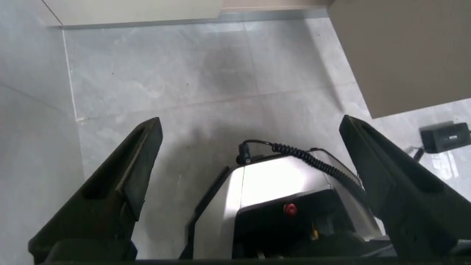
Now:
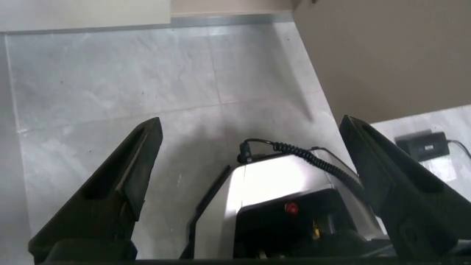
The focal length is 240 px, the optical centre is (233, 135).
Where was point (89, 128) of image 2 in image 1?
[139, 117]
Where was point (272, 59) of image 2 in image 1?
[305, 53]
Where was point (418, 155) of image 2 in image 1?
[443, 145]
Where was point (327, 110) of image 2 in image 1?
[356, 101]
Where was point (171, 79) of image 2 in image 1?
[213, 72]
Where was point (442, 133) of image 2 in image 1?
[465, 124]
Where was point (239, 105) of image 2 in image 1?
[276, 96]
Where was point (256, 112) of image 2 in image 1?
[291, 103]
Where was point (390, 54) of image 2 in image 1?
[433, 44]
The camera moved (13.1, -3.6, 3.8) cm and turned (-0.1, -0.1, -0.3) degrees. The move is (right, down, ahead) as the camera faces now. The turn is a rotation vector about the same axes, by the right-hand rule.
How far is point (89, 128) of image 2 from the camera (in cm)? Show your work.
Match in image 1: (139, 117)
Lens distortion: small
Corrected for the turn = (139, 117) rotated by (0.1, 0.1, 0.3) degrees = (140, 116)
Disparity in x = 140 − 89 = 51 px
Pixels from centre = 140 − 233 = -93 px
Depth = (focal length × move right − pixels from centre × move ahead) / disparity = (240 × 13.1 − (-93) × 3.8) / 51 = (3144 − (-353.4)) / 51 = 3497.4 / 51 = 68.6 cm
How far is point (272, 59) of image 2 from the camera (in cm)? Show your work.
Match in image 1: (305, 53)
Lens distortion: small
Corrected for the turn = (305, 53) rotated by (0.1, 0.1, 0.3) degrees = (306, 53)
Disparity in x = 306 − 272 = 34 px
Pixels from centre = 306 − 233 = 73 px
Depth = (focal length × move right − pixels from centre × move ahead) / disparity = (240 × 13.1 − 73 × 3.8) / 34 = (3144 − 277.4) / 34 = 2866.6 / 34 = 84.3 cm
